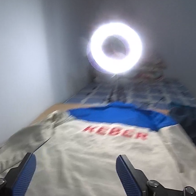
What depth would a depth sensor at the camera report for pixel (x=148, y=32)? 153 cm
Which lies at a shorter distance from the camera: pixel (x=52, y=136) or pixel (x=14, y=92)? pixel (x=52, y=136)
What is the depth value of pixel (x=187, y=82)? 160 cm
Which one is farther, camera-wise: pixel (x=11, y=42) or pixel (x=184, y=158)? pixel (x=11, y=42)
